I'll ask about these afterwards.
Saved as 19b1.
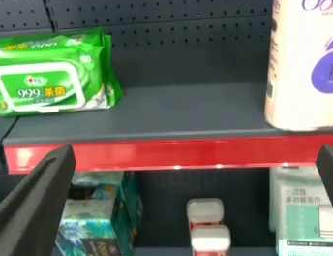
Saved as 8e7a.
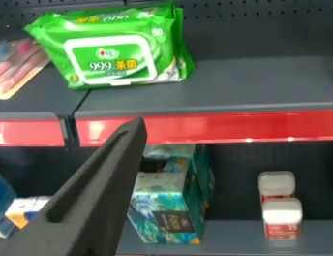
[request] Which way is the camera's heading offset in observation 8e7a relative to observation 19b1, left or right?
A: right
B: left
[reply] B
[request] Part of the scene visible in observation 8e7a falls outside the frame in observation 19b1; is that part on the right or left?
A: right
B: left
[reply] B
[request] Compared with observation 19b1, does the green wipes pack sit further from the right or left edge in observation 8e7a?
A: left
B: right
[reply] A
